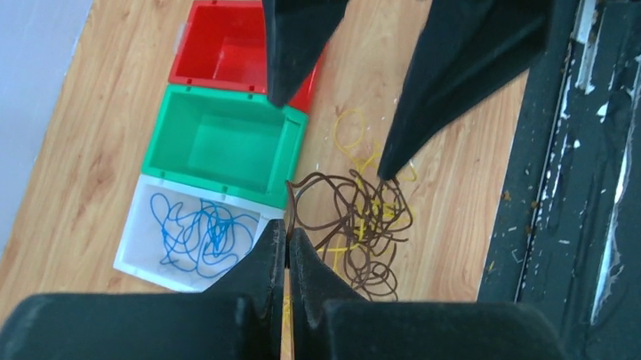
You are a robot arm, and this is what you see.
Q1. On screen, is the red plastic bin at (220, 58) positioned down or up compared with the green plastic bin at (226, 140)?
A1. Up

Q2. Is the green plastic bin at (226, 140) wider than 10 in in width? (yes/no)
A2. No

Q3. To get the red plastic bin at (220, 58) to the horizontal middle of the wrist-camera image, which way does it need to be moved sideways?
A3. Right

